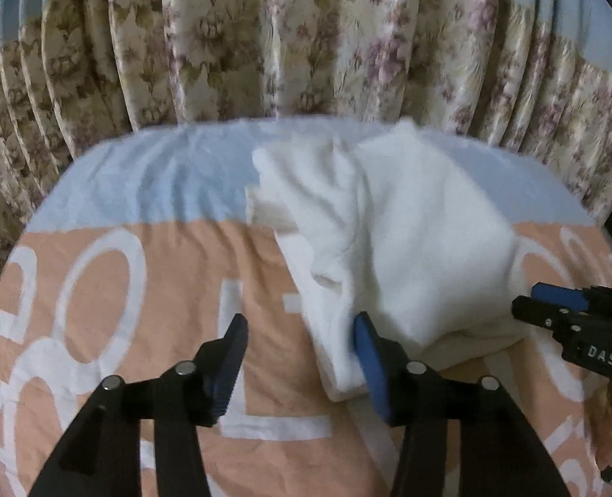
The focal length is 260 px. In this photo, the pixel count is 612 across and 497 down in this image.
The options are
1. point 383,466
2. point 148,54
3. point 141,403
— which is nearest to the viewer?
point 141,403

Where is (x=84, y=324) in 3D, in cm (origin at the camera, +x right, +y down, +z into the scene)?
(-17.5, 6.0, 14.5)

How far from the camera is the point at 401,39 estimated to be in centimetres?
36.7

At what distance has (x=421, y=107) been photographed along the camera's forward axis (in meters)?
0.572

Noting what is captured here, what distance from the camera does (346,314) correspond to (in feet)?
0.412

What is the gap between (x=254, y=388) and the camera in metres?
0.137

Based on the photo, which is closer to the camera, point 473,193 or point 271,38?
point 473,193

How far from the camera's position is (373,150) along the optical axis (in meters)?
0.256

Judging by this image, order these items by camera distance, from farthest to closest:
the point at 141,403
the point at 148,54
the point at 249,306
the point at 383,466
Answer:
the point at 148,54, the point at 249,306, the point at 383,466, the point at 141,403

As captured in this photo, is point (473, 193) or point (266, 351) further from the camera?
point (473, 193)

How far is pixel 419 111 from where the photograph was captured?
581 mm

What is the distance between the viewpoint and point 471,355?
0.147 m

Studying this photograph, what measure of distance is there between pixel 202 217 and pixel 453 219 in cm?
21.3

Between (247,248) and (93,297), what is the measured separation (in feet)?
0.469

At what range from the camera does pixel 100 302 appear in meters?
0.161

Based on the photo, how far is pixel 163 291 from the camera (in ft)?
0.571

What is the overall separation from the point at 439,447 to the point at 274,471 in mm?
106

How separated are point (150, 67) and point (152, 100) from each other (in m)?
0.091

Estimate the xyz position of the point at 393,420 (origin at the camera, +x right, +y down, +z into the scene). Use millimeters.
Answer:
(26, 51, 63)

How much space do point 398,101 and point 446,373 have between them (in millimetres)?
546

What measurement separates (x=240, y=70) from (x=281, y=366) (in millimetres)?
634

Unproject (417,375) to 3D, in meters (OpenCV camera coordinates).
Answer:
(0.037, 0.041, 0.073)

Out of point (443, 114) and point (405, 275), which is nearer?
point (405, 275)
